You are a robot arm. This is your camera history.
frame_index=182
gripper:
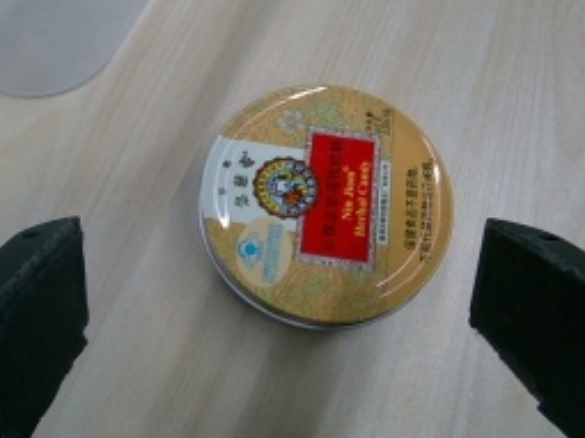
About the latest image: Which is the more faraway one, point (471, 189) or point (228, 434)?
point (471, 189)
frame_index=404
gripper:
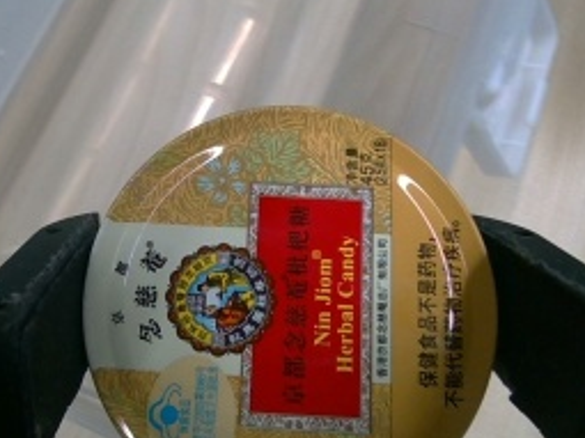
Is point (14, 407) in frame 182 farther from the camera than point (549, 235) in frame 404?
no
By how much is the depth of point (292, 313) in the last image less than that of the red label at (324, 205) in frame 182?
5.7 cm
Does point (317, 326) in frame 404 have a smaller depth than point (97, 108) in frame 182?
yes
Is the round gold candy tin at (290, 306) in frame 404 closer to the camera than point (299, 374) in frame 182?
yes
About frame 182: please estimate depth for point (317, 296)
13.0 cm
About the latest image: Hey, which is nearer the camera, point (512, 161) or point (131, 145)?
point (512, 161)
